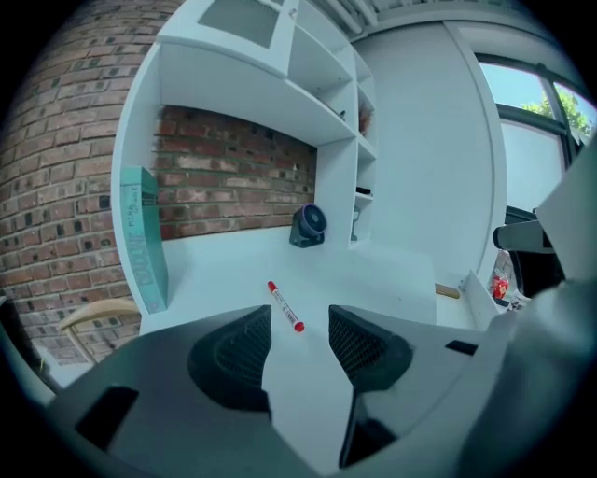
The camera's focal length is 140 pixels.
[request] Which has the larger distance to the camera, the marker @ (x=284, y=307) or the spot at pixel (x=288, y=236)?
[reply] the spot at pixel (x=288, y=236)
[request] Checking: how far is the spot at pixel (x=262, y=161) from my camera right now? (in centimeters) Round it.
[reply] about 57 centimeters
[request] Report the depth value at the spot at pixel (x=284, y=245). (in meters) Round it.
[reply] about 0.63 meters
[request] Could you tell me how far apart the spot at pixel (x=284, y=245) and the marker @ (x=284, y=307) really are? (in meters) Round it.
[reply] about 0.41 meters
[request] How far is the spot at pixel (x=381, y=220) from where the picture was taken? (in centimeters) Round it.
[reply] about 81 centimeters
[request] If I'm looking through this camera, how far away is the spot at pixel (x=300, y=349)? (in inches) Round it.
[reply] about 7 inches
